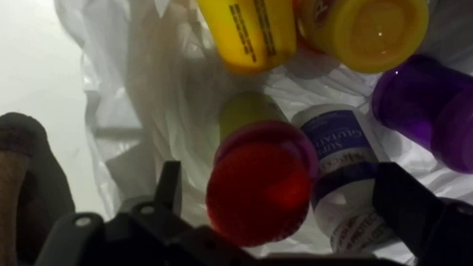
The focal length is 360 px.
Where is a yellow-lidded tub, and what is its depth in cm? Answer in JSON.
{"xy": [367, 18], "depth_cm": 14.5}
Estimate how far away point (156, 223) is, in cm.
10.8
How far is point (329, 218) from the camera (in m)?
0.16
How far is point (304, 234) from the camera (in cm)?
21.3
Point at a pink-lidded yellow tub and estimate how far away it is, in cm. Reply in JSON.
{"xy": [248, 110], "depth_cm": 18.8}
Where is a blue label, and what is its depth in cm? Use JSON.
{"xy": [337, 142], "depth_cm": 18.0}
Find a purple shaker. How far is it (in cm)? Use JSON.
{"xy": [451, 112], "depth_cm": 16.7}
